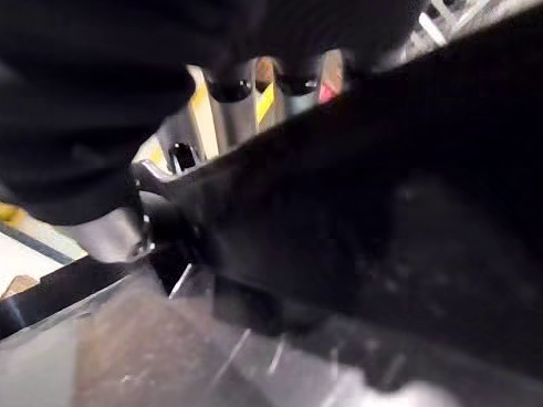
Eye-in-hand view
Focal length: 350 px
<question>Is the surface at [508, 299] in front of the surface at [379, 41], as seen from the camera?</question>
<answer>Yes</answer>
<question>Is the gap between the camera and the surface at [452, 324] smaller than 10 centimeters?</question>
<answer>Yes</answer>
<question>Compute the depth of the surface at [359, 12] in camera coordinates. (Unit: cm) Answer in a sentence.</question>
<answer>The distance from the camera to the surface at [359, 12] is 7.4 centimeters.</answer>
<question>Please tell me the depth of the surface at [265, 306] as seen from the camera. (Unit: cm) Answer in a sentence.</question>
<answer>The distance between the lens and the surface at [265, 306] is 10.7 centimeters.</answer>
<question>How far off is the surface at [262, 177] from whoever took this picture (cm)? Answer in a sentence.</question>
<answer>As far as I can tell, the surface at [262, 177] is 8.1 centimeters from the camera.</answer>
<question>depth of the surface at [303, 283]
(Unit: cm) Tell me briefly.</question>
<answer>The camera depth at the surface at [303, 283] is 9.2 centimeters.</answer>
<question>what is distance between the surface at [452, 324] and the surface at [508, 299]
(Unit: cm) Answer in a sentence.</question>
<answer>Measured in 3D, the distance from the surface at [452, 324] to the surface at [508, 299] is 1.0 centimeters.</answer>
